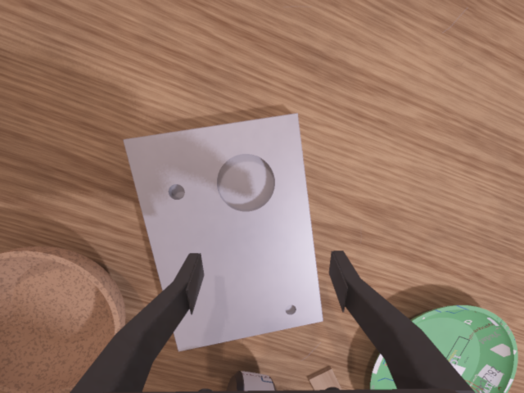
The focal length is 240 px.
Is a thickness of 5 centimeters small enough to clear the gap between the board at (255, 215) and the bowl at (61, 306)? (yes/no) No.
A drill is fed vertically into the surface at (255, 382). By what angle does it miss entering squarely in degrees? 75
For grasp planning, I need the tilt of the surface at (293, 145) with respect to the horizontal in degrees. 0
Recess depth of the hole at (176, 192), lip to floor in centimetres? 1
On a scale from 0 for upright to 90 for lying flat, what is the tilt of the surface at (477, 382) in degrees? 59
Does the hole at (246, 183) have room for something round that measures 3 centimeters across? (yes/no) Yes.
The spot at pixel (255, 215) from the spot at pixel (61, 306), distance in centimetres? 17
